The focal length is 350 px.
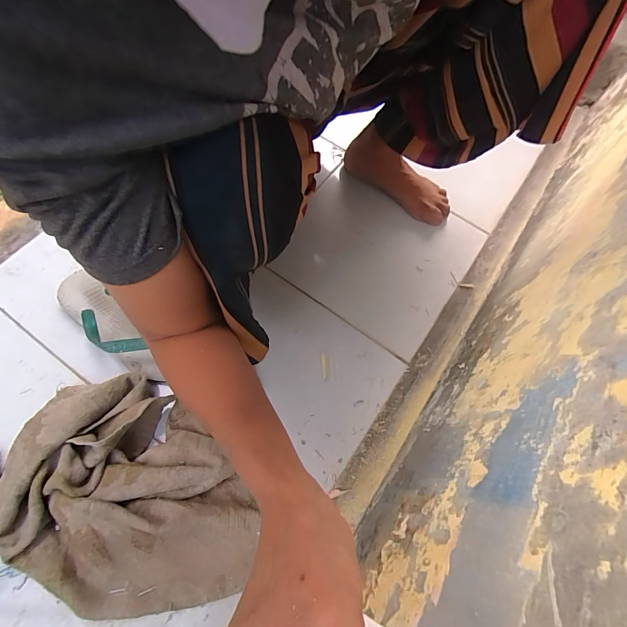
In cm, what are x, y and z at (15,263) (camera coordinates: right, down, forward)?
(-46.2, -7.7, 51.8)

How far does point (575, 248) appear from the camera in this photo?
401 mm

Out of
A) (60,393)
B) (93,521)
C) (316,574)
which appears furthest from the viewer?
(60,393)

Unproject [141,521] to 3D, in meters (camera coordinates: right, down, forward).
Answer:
(-0.189, 0.227, 0.363)

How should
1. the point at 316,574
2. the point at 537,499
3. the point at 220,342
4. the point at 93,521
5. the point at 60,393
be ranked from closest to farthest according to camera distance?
the point at 316,574 → the point at 537,499 → the point at 220,342 → the point at 93,521 → the point at 60,393

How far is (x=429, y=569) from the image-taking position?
253mm

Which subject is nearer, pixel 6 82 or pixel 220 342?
pixel 6 82

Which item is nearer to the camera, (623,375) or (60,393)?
(623,375)

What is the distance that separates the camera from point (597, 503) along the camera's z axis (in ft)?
0.577

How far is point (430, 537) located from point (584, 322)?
8.20 inches

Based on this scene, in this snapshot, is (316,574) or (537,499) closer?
(316,574)

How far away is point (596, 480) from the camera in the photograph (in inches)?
7.26

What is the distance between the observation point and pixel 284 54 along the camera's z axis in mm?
220

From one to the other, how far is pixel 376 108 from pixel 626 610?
0.632 meters

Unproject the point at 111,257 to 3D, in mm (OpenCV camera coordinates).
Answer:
(-130, -36, 218)

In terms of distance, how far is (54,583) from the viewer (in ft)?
1.164

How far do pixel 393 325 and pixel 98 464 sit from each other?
44.4 centimetres

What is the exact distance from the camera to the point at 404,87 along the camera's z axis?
488 millimetres

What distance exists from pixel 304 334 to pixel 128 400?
25.6 centimetres

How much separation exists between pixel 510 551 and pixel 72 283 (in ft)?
1.944

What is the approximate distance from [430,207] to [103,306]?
551 millimetres

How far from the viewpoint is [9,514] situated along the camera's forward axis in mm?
350

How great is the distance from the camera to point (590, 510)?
176 millimetres
